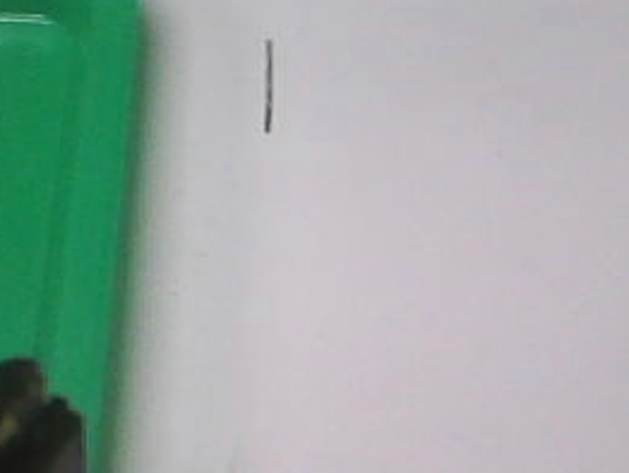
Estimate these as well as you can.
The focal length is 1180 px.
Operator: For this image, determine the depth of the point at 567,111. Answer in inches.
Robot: 15.8 in
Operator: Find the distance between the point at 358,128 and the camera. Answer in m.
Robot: 0.392 m
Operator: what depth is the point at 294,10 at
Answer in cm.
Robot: 41.2 cm
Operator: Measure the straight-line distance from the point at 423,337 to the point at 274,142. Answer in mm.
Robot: 81 mm
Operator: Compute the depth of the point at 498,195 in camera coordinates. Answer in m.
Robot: 0.385 m
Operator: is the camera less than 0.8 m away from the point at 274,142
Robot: yes
